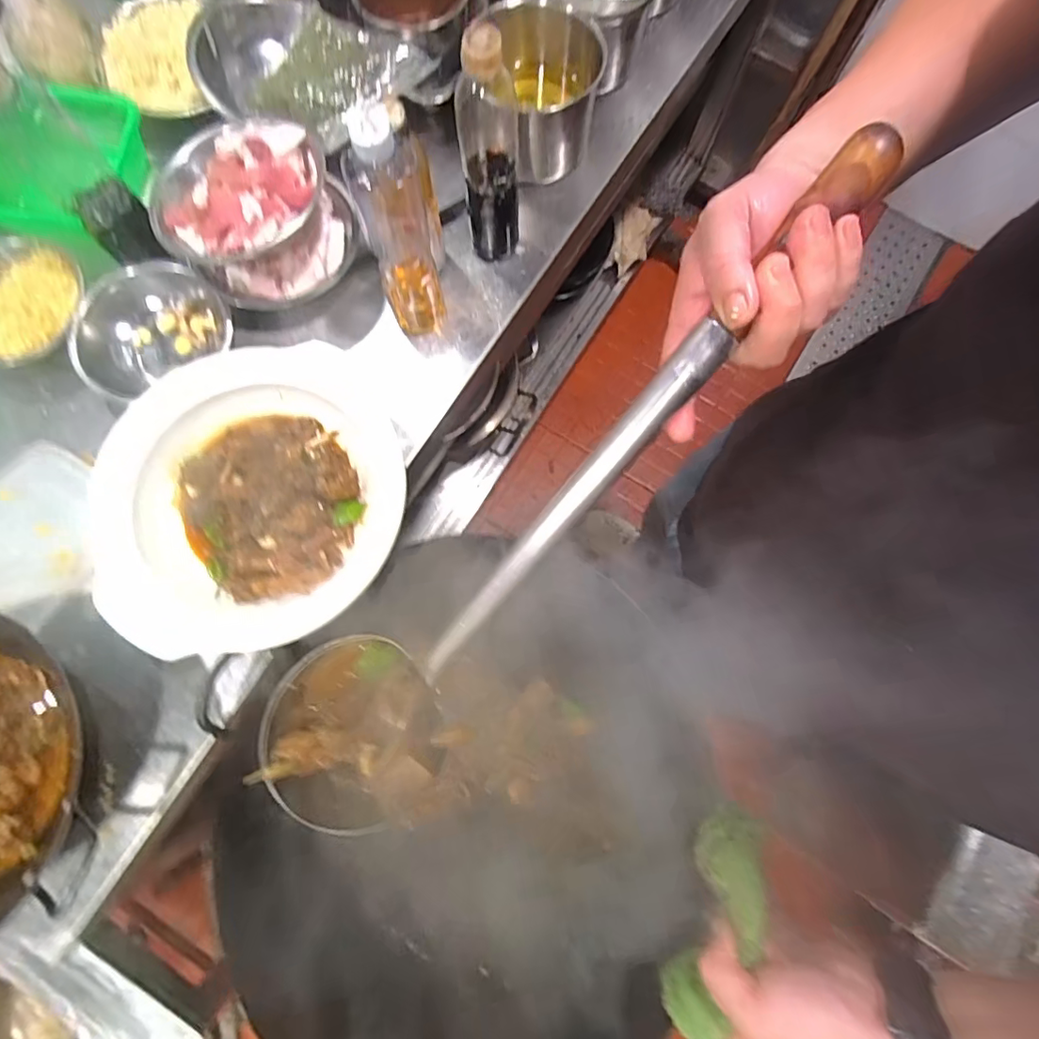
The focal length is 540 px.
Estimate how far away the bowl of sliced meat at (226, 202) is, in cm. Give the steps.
Edge pixels: (151, 192), (321, 192)
Physical span ~ 17.3 cm
Span in pixels = 321 - 151 = 170 px
Distance from the camera = focal length * physical span / span in pixels = 540 * 17.3 / 170 = 55.0 cm
